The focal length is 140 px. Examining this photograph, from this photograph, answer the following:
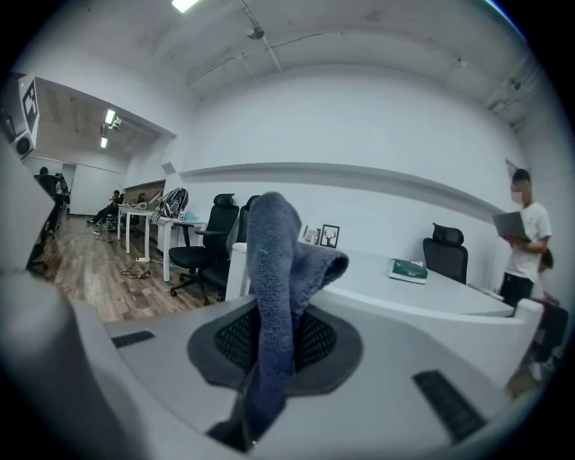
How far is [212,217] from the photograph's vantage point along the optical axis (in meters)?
1.60

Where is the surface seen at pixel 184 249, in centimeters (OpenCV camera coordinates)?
(-107.4, 21.0, 130.8)

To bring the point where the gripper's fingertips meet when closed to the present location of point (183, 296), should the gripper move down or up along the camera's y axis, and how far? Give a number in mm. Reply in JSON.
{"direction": "down", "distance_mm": 631}

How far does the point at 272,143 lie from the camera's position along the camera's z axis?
1.26 m

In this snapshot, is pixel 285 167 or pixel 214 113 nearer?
pixel 285 167

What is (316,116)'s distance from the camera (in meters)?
1.11

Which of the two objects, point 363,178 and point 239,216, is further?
point 239,216

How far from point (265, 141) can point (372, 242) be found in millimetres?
1444

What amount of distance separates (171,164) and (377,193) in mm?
2834

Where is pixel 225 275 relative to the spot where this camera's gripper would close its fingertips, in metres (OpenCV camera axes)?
(-0.425, 0.288, 0.853)

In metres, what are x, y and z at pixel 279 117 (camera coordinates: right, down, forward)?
(-0.027, -1.235, 1.239)

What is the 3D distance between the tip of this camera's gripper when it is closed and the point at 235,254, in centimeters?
6.8

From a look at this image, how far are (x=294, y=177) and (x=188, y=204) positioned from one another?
67.30 inches

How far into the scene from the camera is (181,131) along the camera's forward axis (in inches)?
66.22

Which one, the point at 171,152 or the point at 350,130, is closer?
the point at 350,130

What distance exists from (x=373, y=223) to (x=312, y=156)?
80.8 centimetres

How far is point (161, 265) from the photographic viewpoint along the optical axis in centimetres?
158.0

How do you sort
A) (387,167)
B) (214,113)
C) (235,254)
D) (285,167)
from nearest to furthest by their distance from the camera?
(235,254)
(387,167)
(285,167)
(214,113)

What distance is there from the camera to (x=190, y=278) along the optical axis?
4.316 feet

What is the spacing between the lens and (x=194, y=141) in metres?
1.71

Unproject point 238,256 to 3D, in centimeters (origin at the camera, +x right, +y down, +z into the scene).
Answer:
(-4.9, 2.9, 14.7)

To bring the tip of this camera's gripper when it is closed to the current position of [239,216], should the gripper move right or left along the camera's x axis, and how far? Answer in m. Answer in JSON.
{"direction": "left", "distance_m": 0.470}

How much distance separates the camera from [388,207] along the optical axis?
1032 mm

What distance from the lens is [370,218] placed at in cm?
108.8

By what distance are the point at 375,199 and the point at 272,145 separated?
3.691 ft

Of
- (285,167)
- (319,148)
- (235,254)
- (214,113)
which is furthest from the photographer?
(214,113)

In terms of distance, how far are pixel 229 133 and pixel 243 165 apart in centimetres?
57.7
